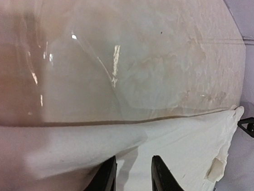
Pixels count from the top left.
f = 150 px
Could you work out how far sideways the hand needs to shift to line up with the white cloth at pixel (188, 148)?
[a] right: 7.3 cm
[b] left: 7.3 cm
[a] right: 7.3 cm
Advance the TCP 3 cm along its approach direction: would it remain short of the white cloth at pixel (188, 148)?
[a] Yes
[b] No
[a] Yes
